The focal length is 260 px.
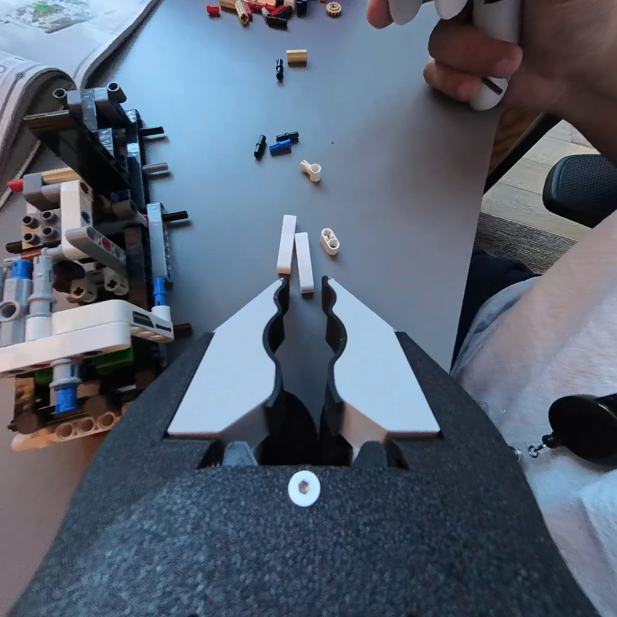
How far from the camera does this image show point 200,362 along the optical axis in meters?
0.08

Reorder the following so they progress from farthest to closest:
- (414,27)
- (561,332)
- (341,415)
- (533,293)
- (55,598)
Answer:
(414,27) > (533,293) > (561,332) > (341,415) > (55,598)

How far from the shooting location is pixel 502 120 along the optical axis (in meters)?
0.65

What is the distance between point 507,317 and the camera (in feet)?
0.61

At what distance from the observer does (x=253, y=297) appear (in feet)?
0.51

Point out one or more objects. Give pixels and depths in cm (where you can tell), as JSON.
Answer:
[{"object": "grey table", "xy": [384, 234], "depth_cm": 17.0}, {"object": "half-built model", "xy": [83, 267]}]

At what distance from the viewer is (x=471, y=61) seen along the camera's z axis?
0.17m

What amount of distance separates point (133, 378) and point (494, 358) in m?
0.22

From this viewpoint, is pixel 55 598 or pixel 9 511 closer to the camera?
pixel 55 598

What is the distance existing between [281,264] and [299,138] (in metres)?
0.10

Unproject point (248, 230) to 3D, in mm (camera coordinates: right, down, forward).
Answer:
(-39, -50, 168)

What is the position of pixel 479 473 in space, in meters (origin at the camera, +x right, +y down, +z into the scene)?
(0.037, 0.036, 0.056)

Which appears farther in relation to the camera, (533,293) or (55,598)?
(533,293)

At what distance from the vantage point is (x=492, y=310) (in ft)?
0.74

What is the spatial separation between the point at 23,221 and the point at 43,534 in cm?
14.3

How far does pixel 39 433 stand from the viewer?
10.5 cm

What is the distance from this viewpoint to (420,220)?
0.17 m

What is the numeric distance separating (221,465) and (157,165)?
188 millimetres
